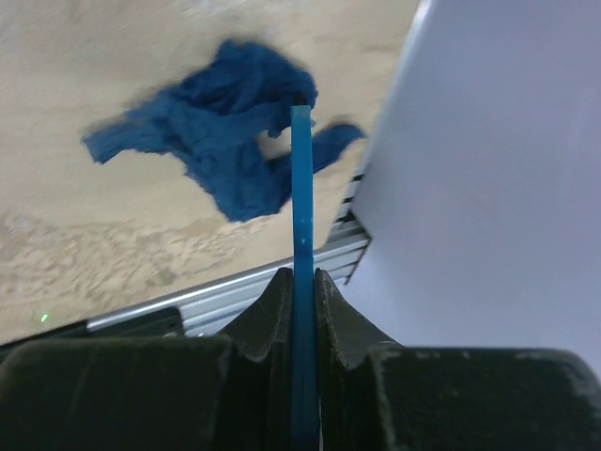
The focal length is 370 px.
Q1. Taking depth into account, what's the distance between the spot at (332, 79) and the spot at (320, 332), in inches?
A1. They're about 6.5 inches apart.

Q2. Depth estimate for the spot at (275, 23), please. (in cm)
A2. I'd estimate 16.8 centimeters.

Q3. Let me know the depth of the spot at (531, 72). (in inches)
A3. It's about 7.8 inches away.

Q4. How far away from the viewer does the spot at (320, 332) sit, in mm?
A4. Roughly 86 millimeters.

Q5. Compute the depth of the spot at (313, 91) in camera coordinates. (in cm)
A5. The depth is 19.4 centimeters.

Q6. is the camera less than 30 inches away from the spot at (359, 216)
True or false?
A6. true

